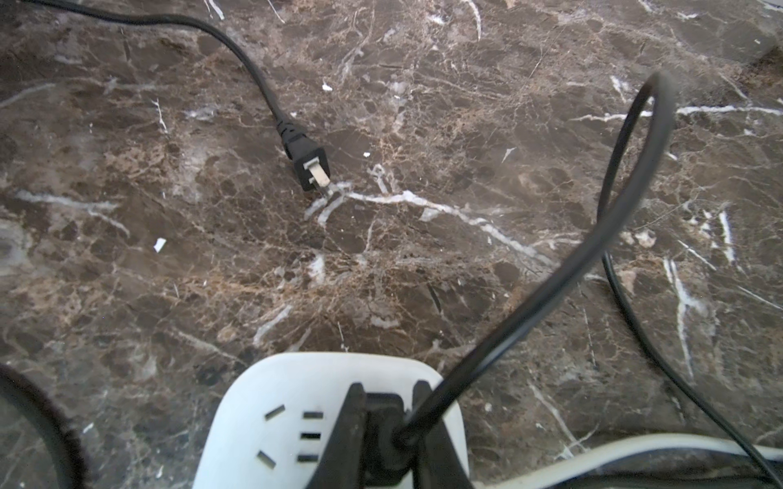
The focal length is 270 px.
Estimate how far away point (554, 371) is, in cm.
15.4
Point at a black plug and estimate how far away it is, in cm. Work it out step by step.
Location: (306, 153)
Edge pixels: (291, 160), (321, 146)
Span in the image = sqrt((321 - 291)^2 + (160 - 146)^2) = 33 px
Actual span: about 1.7 cm
Depth = focal length * actual span / span in the image = 270 * 1.7 / 33 = 13.9 cm
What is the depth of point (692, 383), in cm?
16.3
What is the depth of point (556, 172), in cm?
19.8
